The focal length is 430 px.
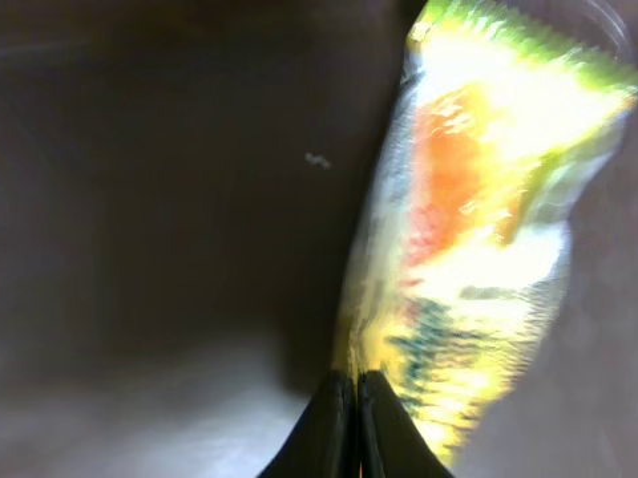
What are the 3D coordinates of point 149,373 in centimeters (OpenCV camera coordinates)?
(-4.2, 3.4, 11.1)

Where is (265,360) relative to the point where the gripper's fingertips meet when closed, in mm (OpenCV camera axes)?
(-20, -1, 21)

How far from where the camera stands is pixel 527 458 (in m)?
0.132

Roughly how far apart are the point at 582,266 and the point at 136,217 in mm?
132

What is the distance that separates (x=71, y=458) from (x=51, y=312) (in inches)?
1.44

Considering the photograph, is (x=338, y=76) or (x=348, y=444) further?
(x=338, y=76)

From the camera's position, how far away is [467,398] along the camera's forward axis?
0.401ft

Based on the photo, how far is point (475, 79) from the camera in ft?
0.372

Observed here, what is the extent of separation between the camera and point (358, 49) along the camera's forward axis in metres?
0.116

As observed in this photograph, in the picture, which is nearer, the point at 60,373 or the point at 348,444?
the point at 348,444

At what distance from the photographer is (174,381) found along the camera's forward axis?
113mm

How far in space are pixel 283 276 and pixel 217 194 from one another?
2.7cm

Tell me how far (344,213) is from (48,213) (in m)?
0.072

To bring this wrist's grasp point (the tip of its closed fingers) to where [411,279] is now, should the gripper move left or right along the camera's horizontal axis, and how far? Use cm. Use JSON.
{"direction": "right", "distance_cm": 1.9}

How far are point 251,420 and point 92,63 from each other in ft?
0.320

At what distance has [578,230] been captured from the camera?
131mm

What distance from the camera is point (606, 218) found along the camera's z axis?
0.433ft

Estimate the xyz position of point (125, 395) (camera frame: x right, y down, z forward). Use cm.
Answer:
(-4.8, 3.9, 11.1)

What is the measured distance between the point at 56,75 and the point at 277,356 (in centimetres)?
8.6

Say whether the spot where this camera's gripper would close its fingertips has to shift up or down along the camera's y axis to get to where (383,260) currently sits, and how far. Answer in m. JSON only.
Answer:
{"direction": "up", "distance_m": 0.028}

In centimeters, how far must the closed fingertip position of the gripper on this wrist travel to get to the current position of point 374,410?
2.5

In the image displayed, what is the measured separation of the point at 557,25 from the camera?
0.409ft

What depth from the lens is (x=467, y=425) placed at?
0.126 meters

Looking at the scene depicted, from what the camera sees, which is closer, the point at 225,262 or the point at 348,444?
the point at 348,444

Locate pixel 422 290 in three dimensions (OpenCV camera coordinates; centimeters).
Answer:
(2.8, 1.4, 11.4)
